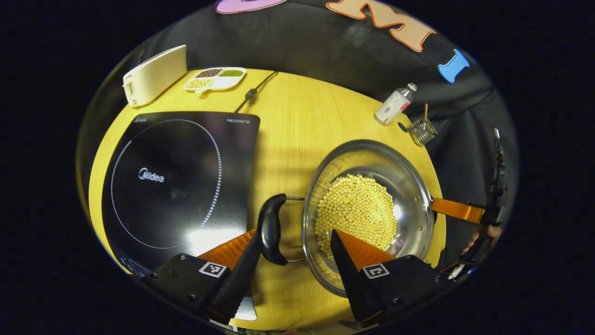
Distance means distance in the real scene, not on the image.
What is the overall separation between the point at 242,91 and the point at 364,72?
15.56 inches

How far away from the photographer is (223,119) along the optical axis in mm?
181

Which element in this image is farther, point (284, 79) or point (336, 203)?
point (284, 79)

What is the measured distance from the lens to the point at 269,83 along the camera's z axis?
1.071 feet

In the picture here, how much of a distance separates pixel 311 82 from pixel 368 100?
220 millimetres

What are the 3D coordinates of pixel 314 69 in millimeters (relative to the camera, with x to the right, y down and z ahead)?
(55, -366, 369)

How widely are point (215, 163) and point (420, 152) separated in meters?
0.574

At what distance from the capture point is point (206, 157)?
0.495 feet

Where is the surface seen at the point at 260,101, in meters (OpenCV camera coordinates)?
(-0.080, -0.166, 0.280)

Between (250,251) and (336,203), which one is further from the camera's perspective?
(336,203)

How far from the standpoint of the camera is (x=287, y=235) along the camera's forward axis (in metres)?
0.175

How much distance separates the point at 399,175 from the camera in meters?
0.220

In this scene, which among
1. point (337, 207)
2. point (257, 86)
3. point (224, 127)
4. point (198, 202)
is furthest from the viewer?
point (257, 86)

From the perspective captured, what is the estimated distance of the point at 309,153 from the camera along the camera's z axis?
246 millimetres

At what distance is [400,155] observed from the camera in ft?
0.682

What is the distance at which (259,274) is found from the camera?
0.453 feet

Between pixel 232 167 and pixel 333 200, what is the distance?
14.5cm

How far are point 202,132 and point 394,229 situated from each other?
34.8 centimetres

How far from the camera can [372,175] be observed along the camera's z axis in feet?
0.773

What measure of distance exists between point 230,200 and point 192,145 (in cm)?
9.6

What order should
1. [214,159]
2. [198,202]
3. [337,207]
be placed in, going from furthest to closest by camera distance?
[337,207]
[214,159]
[198,202]

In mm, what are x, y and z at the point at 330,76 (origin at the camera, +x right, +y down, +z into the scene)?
(108, -353, 395)
